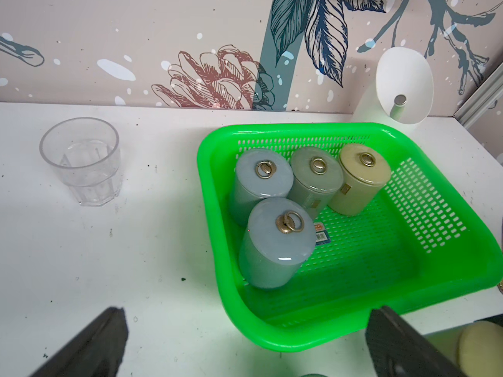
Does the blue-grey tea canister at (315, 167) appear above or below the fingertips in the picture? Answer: Above.
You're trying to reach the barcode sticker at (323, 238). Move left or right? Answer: Right.
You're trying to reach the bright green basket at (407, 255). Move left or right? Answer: Right.
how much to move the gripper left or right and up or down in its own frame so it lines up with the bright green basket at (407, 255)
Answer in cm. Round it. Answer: Right 26 centimetres and down 21 centimetres.
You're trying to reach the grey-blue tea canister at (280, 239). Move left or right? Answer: Right.
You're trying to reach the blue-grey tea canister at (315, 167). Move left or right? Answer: Right.
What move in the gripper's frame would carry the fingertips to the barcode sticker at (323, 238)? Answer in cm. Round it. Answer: Right 12 centimetres, down 18 centimetres and forward 25 centimetres.
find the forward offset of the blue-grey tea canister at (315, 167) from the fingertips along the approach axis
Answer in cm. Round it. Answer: About 26 centimetres.
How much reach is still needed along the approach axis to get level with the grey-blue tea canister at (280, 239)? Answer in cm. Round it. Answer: About 14 centimetres.
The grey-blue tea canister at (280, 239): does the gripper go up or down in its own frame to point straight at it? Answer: Down.
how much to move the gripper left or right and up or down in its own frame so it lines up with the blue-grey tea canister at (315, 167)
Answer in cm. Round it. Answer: Right 9 centimetres and down 7 centimetres.
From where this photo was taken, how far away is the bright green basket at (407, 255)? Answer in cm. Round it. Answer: About 41 centimetres.
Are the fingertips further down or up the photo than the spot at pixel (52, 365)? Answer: Up.
